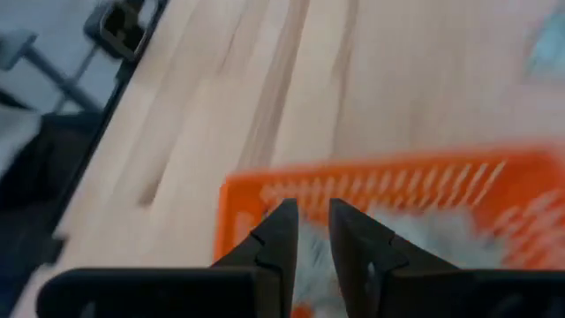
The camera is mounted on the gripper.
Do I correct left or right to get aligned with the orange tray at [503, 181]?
Right.
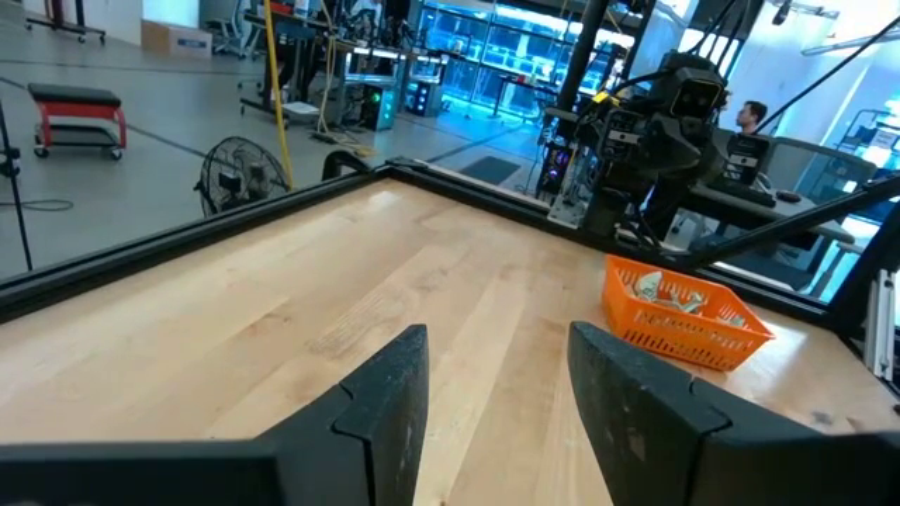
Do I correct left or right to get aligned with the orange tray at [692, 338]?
Right.
